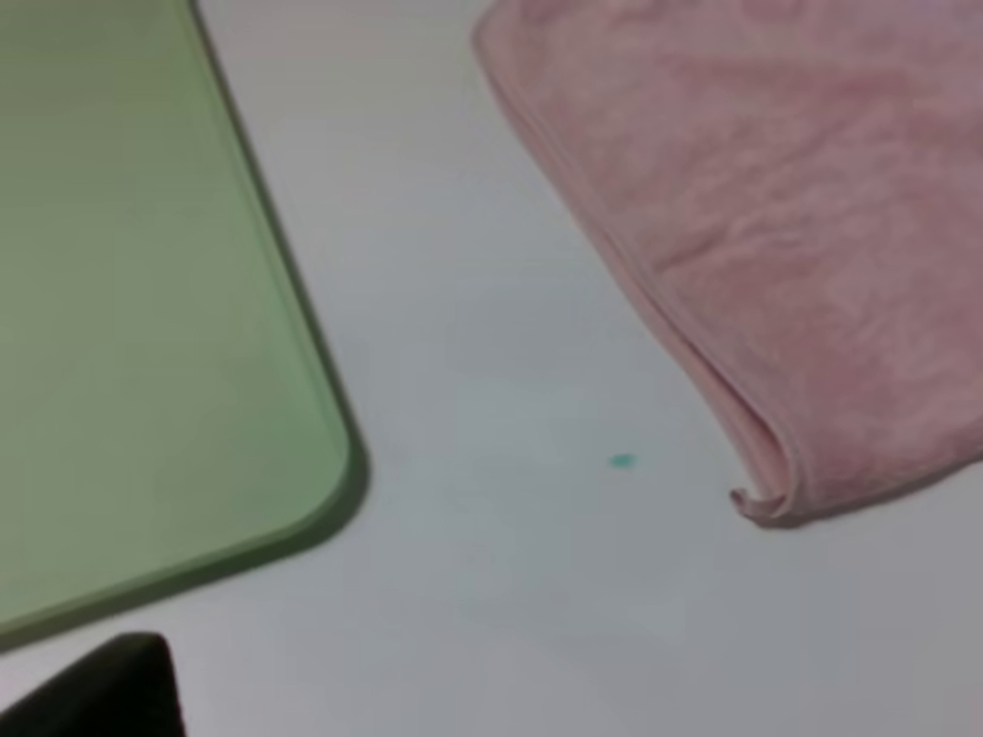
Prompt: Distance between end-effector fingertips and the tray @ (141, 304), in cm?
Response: 37 cm.

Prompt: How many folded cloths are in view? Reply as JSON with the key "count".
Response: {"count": 1}

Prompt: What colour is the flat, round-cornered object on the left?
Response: It is light green.

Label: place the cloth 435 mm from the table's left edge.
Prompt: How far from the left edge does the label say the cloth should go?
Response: The label says the cloth should go 435 mm from the table's left edge.

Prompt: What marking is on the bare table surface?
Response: There is a small smudge-like spot on the table.

